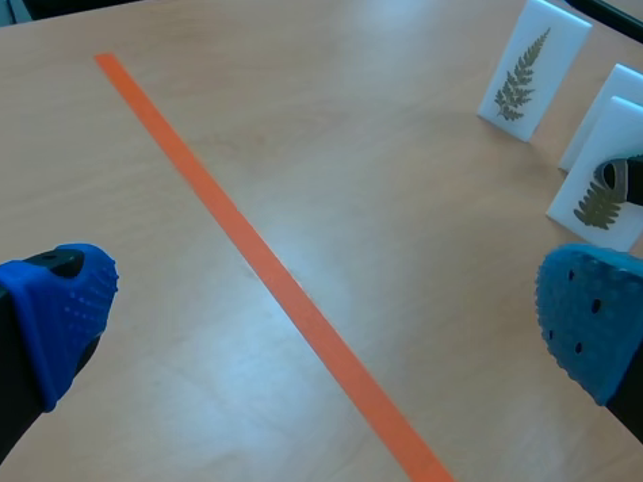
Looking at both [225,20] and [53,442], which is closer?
[53,442]

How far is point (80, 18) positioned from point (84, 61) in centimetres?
8.9

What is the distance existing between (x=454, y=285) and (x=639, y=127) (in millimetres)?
159

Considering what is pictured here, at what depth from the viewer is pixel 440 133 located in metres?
0.49

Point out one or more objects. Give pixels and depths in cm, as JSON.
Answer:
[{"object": "fern card", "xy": [612, 146], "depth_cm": 38.1}]

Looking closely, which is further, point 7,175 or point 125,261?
point 7,175

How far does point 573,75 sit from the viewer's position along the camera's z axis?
23.57 inches

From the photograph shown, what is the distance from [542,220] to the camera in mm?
436

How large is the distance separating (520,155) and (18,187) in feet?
1.38

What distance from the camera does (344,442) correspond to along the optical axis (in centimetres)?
29.3

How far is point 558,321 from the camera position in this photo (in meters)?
0.11

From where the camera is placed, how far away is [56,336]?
8.9 centimetres

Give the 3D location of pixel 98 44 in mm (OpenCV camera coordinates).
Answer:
(-226, -200, 523)

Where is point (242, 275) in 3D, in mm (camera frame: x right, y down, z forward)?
(-53, 23, 358)

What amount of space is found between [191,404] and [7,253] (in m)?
0.17

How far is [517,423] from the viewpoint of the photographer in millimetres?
315

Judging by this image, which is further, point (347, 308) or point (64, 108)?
point (64, 108)

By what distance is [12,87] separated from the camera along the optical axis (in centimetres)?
46.1
